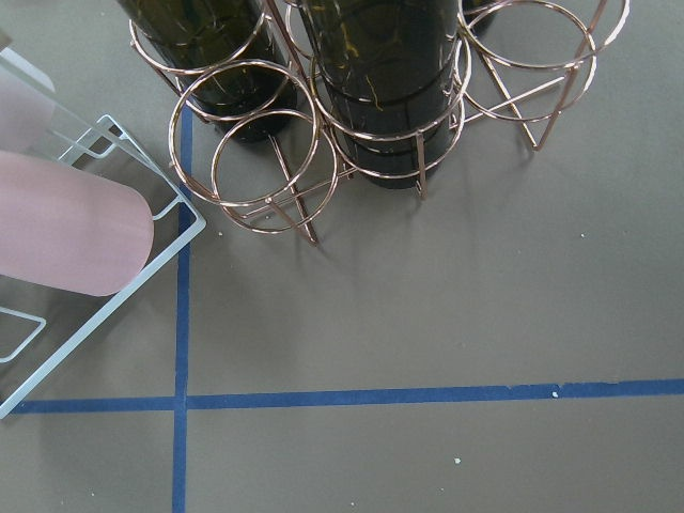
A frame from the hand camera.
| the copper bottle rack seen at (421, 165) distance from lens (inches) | 11.8 |
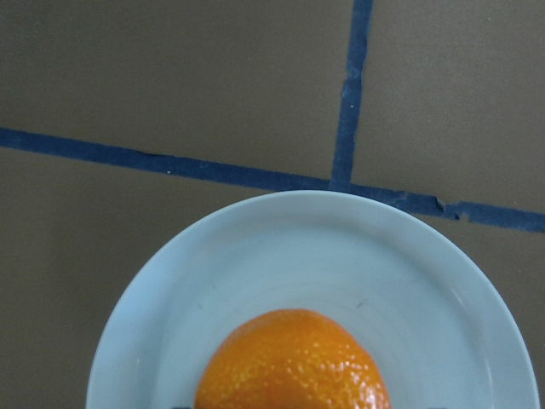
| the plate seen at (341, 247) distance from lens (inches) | 7.3 |
